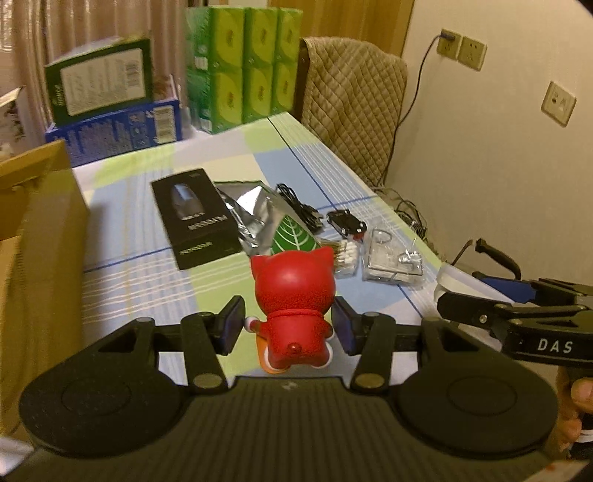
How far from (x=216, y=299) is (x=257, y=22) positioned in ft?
1.631

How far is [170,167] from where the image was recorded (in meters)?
0.431

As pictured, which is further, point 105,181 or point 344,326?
point 105,181

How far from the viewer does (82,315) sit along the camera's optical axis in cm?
23.2

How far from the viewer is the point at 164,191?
1.057 ft

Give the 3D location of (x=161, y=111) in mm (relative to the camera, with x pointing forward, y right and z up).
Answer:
(430, -233, 225)

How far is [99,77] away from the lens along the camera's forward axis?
1.072ft

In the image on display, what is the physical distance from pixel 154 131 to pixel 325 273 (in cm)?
46.6

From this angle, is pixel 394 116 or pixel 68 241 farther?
pixel 394 116

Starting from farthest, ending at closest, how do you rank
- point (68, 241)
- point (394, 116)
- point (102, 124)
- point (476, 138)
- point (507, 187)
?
point (394, 116) → point (476, 138) → point (507, 187) → point (102, 124) → point (68, 241)

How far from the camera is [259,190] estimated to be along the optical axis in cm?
34.0

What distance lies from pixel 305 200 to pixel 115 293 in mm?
290

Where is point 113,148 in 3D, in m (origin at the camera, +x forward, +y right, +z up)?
(0.431, -0.333, 0.165)

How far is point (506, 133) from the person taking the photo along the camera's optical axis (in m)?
0.542

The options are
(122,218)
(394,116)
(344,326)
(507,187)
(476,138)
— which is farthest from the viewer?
(394,116)

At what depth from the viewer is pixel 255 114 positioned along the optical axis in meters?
0.574

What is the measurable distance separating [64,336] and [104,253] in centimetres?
14.2

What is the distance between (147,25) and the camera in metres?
0.918

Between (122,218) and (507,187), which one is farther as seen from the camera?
(507,187)

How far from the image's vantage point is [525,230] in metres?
0.563

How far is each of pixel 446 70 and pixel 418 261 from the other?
2.351 ft

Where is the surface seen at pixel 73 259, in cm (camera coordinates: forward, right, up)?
(24.6, -24.8, -2.8)

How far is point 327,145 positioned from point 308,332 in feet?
2.487
